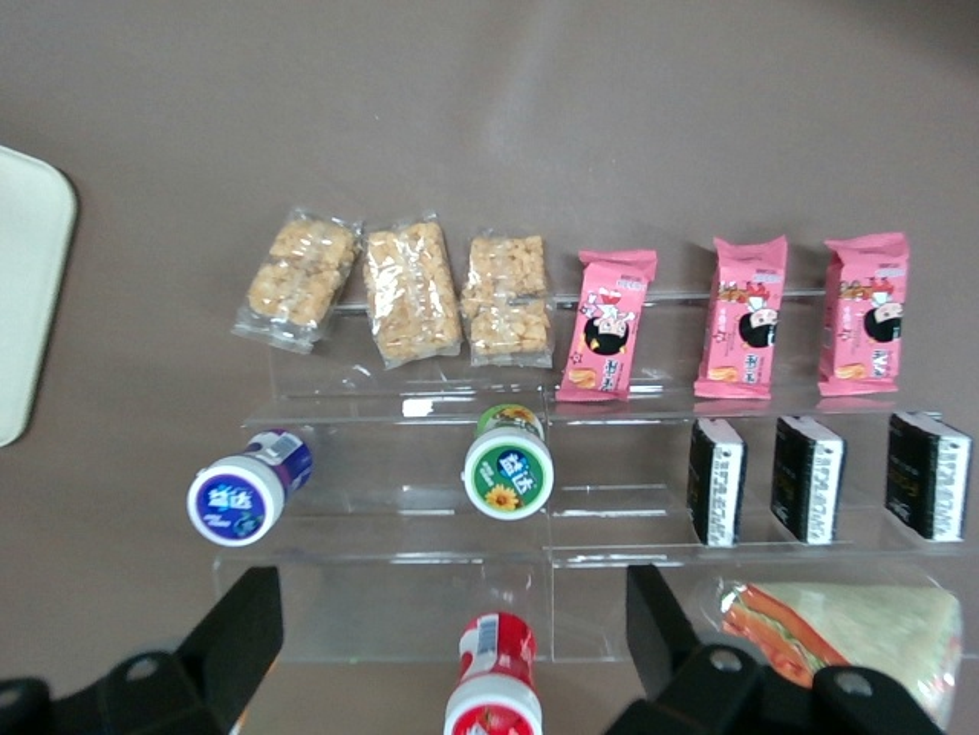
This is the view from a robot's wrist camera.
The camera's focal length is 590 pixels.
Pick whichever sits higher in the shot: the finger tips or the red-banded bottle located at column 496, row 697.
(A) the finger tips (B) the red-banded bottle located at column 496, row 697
(A) the finger tips

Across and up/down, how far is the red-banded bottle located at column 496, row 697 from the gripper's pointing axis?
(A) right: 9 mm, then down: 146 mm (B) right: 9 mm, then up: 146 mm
(A) right: 9 mm, then down: 146 mm

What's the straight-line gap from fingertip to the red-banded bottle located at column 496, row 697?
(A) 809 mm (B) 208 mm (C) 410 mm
(B) 208 mm

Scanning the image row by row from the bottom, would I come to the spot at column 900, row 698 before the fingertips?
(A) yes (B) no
(A) yes

